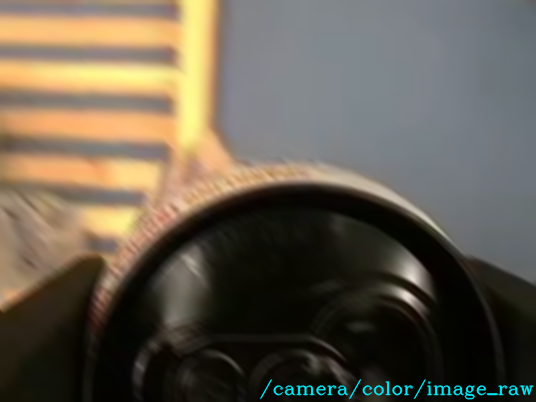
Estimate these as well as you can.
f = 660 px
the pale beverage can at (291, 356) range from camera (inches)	3.4
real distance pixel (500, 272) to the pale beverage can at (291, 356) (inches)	1.4
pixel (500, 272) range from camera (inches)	4.0
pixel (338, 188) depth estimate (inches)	3.5
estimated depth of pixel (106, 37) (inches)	14.7
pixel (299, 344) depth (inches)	3.4
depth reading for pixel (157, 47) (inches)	14.7
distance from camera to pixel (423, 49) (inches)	14.4
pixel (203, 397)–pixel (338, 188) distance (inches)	1.3
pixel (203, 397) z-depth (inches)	3.4
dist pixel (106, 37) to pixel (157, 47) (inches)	1.2
